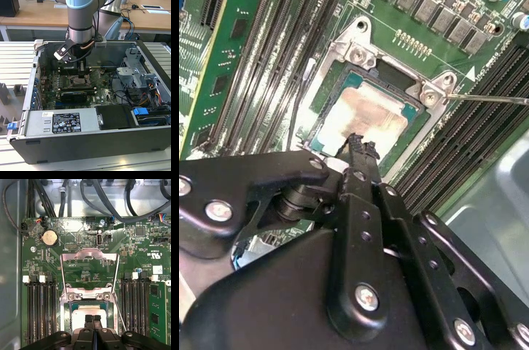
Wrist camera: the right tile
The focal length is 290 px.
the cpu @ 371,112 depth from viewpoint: 16.4 cm
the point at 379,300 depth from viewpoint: 6.4 cm
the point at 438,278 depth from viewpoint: 8.1 cm
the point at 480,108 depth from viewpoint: 17.2 cm
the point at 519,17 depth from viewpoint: 14.3 cm
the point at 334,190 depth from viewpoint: 11.1 cm
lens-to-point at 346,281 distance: 6.3 cm
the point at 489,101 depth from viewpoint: 16.4 cm
